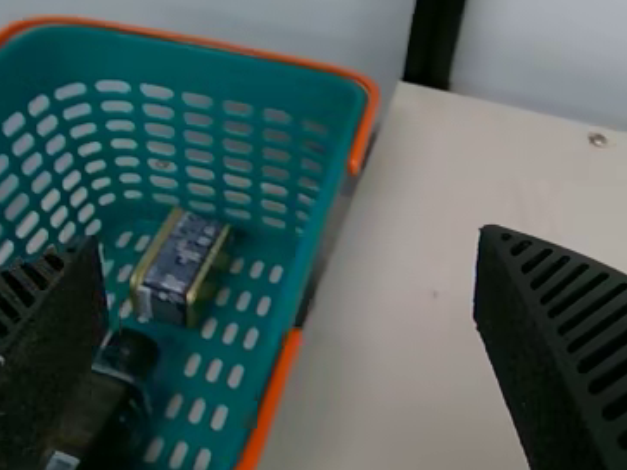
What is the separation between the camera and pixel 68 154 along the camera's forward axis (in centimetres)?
51.2

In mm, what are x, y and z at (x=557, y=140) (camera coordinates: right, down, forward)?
(191, -73, 520)

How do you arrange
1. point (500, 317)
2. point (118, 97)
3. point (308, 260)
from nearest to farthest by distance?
1. point (500, 317)
2. point (308, 260)
3. point (118, 97)

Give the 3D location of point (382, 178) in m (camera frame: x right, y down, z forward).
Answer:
(0.050, -0.040, 0.485)

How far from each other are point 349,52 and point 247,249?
204mm

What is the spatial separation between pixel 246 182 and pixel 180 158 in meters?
0.054

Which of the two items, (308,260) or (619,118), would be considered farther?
(619,118)

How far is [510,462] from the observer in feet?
1.151

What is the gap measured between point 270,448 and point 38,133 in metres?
0.276

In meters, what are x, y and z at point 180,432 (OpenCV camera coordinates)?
(-0.086, 0.128, 0.437)

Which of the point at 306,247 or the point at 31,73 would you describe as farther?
the point at 31,73

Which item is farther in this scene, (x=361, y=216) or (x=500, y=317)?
(x=361, y=216)

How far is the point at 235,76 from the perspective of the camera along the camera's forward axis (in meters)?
0.473

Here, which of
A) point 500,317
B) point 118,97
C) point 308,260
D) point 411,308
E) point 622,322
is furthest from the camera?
point 118,97

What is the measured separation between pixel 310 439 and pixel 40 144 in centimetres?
28.2

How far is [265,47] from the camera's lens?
0.627 m

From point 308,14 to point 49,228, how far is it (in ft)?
0.918

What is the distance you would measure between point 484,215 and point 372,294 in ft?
0.358

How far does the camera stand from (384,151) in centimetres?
50.3

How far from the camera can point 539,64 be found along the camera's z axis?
1.847 feet

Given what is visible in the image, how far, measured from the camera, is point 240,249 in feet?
1.776

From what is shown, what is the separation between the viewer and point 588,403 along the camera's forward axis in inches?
3.38

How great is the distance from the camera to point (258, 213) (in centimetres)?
54.3
